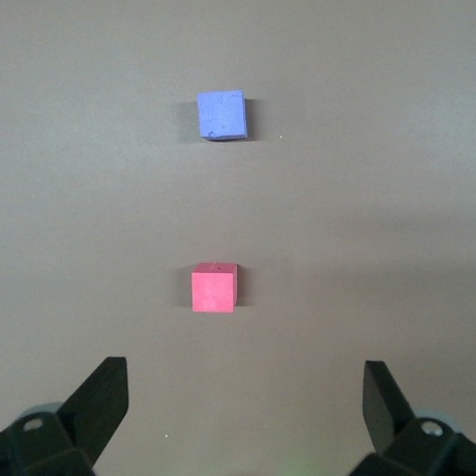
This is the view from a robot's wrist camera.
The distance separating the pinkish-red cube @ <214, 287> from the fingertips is 42.0 cm.
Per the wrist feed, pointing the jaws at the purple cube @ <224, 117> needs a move up.
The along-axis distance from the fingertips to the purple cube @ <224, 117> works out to 39.5 cm.
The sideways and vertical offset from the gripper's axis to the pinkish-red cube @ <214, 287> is 7.2 cm left and 5.3 cm down.
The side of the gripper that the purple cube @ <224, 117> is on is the left.
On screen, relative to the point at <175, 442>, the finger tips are higher.
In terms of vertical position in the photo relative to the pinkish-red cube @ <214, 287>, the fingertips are further down.
